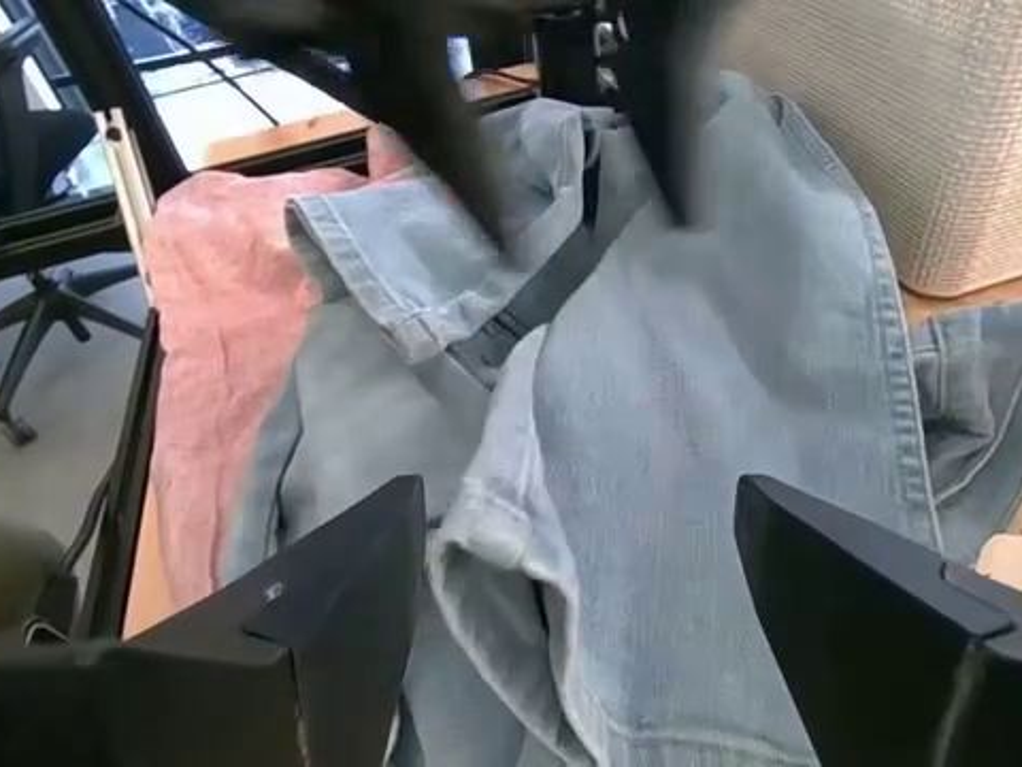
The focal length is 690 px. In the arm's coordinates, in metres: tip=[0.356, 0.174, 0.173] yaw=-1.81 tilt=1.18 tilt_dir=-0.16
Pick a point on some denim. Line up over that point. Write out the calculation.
Denim: pixel (678, 412)
Where the gripper would land: below the picture
Offset right in the picture ≈ 0.031 m
Offset up in the picture ≈ 0.131 m
Picture right, in the arm's axes = (cos(yaw), sin(yaw)) = (cos(-1.81), sin(-1.81)) = (-0.237, -0.972)
Picture up, in the arm's axes = (-sin(yaw), cos(yaw)) = (0.972, -0.237)
Move = offset right · picture right + offset up · picture up = 0.031 · (-0.237, -0.972) + 0.131 · (0.972, -0.237) = (0.120, -0.061) m
Goal = tip + move = (0.356, 0.174) + (0.120, -0.061) = (0.476, 0.113) m
Length of the move = √(0.120² + (-0.061)²) = 0.135 m
Lined up before moving (within 0.02 m)? 0.135 ≥ 0.02, so no
